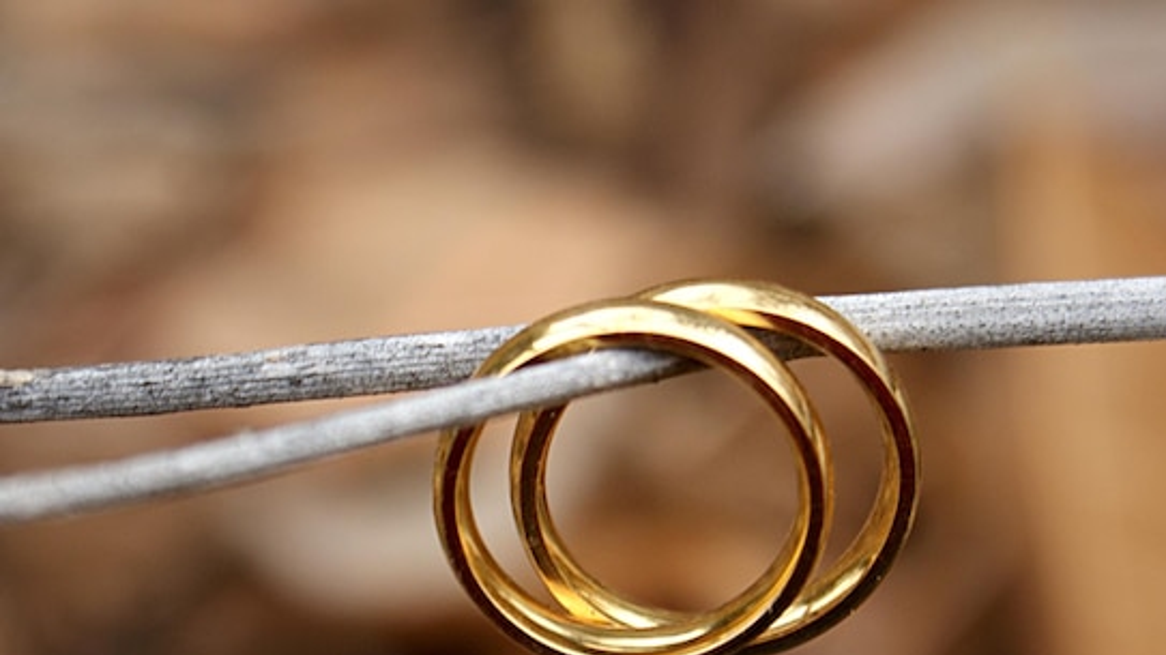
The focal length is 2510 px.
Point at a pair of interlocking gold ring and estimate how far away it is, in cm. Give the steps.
Position in the image: (791, 574)
Edge pixels: (464, 587), (898, 385)
Size in the image = √((898 - 464)² + (587 - 385)²) = 479 px
Real size ≈ 2.5 cm
Depth = focal length × real size / size in the image = 2510 × 2.5 / 479 = 13.1 cm
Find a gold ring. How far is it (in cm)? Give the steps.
Position in the image: (847, 565)
Edge pixels: (537, 570), (902, 402)
Size in the image = √((902 - 537)² + (570 - 402)²) = 402 px
Real size ≈ 2.1 cm
Depth = focal length × real size / size in the image = 2510 × 2.1 / 402 = 13.1 cm
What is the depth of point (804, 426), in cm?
12.7
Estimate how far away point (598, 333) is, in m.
0.127
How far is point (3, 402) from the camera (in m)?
0.134
